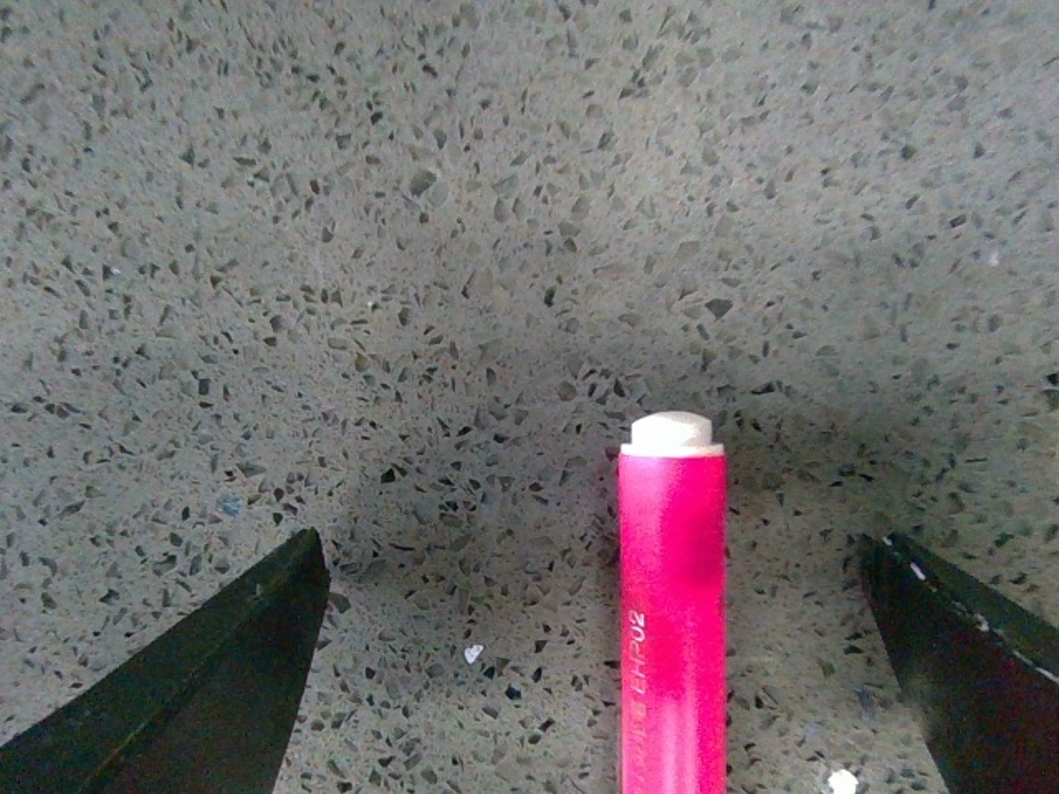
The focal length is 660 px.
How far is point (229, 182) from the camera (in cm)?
10.6
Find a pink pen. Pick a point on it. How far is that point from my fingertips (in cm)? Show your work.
Where the fingertips would meet: pixel (581, 553), depth ≈ 10.0 cm
Pink pen: pixel (670, 470), depth ≈ 9.0 cm
Ahead = object depth - fingertip depth = 9.0 - 10.0 = -1.0 cm
Right of the fingertips ≈ 1.1 cm
Down from the fingertips ≈ -1.4 cm
Total distance = √(ahead² + right² + down²) = √((-1.0)² + 1.1² + (-1.4)²) = 2.0 cm
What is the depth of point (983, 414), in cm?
9.8
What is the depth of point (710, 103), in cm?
10.1
